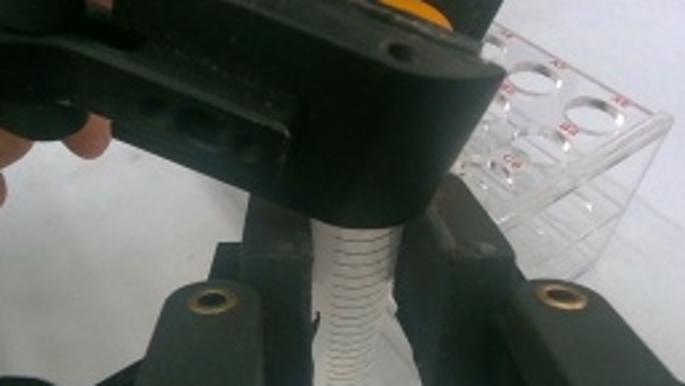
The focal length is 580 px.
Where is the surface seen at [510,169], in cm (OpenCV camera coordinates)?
(4.8, -0.7, 16.9)

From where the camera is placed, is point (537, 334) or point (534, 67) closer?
point (537, 334)

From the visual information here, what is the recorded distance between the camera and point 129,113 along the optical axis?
60 millimetres

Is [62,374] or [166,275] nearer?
[62,374]

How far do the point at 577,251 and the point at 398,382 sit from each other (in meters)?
0.089

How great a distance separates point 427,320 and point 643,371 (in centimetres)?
3.2

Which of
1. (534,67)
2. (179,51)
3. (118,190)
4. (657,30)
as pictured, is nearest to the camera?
(179,51)

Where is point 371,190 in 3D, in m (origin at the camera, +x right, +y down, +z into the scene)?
(0.003, 0.000, 0.064)

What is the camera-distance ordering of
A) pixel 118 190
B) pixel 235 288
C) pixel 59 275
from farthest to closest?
pixel 118 190
pixel 59 275
pixel 235 288

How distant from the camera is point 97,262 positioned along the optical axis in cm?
22.8

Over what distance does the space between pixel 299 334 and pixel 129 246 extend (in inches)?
6.62

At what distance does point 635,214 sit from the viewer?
250 millimetres

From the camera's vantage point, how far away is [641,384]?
0.066 meters

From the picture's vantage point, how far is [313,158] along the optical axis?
0.205 ft

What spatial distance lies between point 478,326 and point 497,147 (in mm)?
98

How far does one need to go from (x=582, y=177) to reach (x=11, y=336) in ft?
0.659

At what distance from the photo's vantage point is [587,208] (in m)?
0.245

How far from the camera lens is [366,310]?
0.361 feet

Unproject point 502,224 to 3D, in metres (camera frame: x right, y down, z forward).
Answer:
(0.041, 0.008, 0.151)

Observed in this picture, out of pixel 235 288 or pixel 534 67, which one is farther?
pixel 534 67

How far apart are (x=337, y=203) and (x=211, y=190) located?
200 mm

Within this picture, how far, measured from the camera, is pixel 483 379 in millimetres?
91

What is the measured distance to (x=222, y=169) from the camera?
0.207ft
